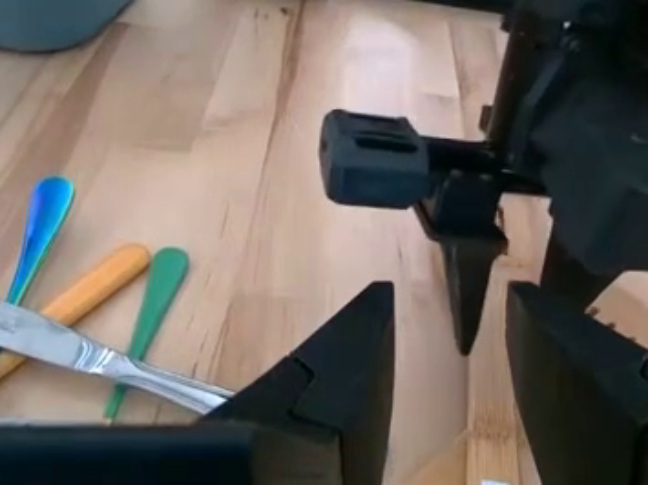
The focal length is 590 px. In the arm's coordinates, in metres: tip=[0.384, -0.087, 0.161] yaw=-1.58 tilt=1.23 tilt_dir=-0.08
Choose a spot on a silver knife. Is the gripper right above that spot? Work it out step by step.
Silver knife: pixel (6, 325)
Going straight down, the gripper lands: below the image
Error right in the image: about -0.156 m
Error up in the image: about 0.091 m
Image right, in the arm's axes = (cos(yaw), sin(yaw)) = (cos(-1.58), sin(-1.58)) = (-0.009, -1.000)
Image up, in the arm's axes = (-sin(yaw), cos(yaw)) = (1.000, -0.009)
Move = error right * image right + error up * image up = -0.156 * (-0.009, -1.000) + 0.091 * (1.000, -0.009) = (0.092, 0.155) m
Target = tip + move = (0.384, -0.087) + (0.092, 0.155) = (0.476, 0.068) m
Distance to move = sqrt(0.092^2 + 0.155^2) = 0.180 m
Lined up (within 0.02 m)? 0.180 >= 0.02, so no
